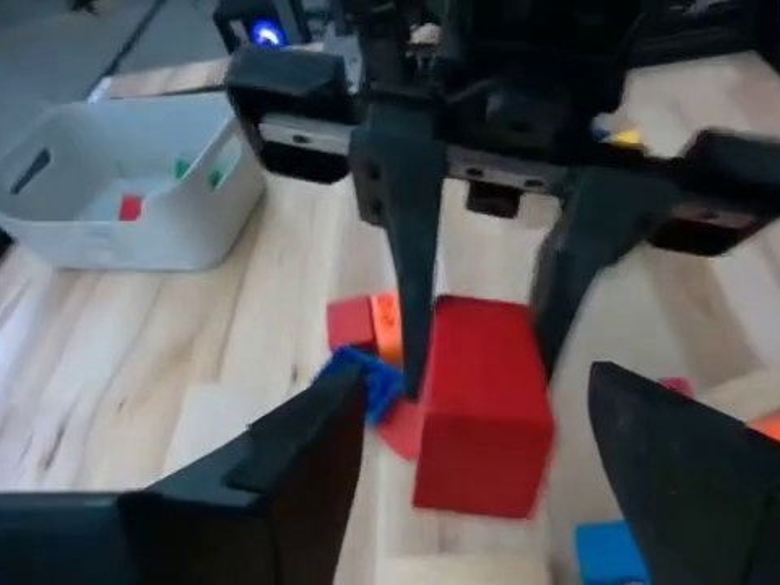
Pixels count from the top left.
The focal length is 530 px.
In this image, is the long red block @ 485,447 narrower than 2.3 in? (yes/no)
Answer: Yes.
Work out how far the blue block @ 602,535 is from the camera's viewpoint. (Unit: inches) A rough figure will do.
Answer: 9 in.
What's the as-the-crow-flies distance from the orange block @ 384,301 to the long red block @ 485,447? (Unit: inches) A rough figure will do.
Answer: Somewhere around 9 in.
